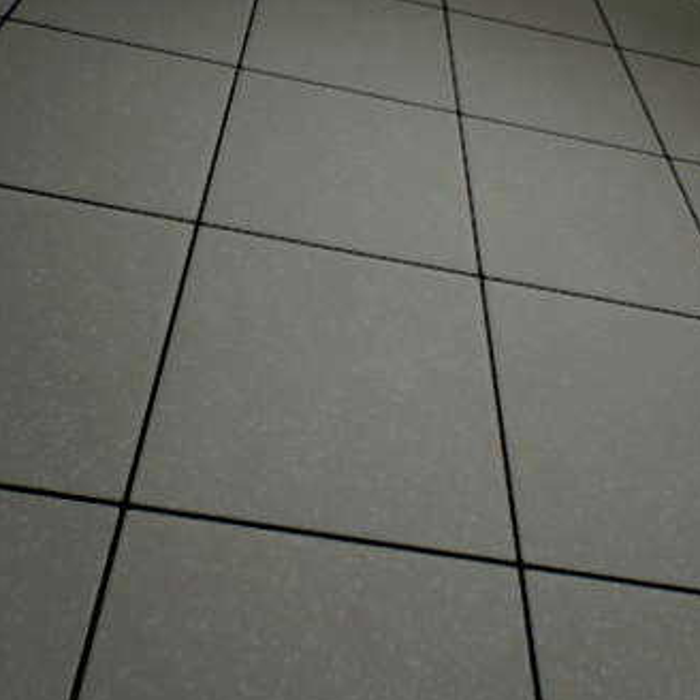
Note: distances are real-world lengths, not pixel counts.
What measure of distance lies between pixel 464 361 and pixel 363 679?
1.59 feet

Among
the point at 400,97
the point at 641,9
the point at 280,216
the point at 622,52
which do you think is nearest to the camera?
the point at 280,216

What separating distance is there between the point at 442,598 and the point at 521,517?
0.55 feet

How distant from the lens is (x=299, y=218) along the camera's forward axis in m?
1.19

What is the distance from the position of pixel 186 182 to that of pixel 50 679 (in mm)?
787

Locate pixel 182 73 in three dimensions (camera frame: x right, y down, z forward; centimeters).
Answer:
(-35, -59, 136)

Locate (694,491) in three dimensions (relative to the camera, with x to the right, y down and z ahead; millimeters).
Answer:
(493, 198, 1053)

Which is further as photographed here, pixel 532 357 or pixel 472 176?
pixel 472 176

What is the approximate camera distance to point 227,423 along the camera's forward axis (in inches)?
36.4

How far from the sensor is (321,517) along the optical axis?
0.88 metres

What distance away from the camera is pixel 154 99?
1293 millimetres

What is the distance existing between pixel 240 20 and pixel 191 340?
0.95 metres

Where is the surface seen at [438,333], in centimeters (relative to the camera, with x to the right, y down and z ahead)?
(14, -3, 111)

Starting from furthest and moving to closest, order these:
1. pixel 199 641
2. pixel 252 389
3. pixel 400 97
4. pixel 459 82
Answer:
pixel 459 82 → pixel 400 97 → pixel 252 389 → pixel 199 641

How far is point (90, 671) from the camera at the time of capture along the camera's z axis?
0.72 meters

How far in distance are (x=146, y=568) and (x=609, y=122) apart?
56.7 inches

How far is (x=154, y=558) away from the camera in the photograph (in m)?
0.80

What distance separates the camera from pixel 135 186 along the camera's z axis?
3.74 feet

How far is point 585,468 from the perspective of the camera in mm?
1029

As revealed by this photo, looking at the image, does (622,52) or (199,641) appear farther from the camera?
(622,52)

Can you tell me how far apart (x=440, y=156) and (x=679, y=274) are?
1.68 feet

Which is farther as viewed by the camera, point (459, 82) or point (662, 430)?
point (459, 82)

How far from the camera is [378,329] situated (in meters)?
1.09
